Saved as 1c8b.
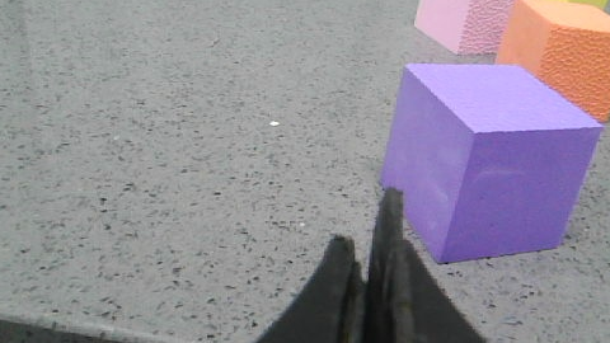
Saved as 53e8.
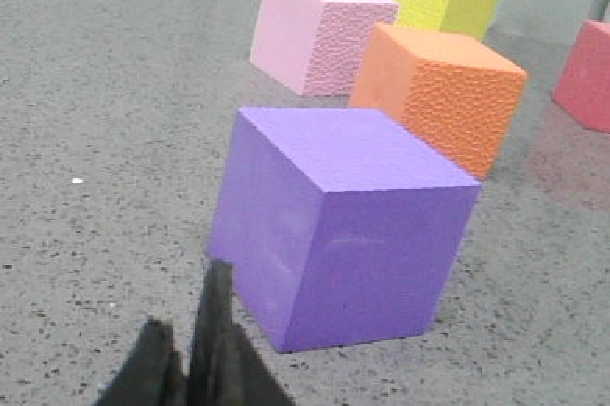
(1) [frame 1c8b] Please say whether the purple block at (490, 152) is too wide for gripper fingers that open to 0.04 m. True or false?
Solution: true
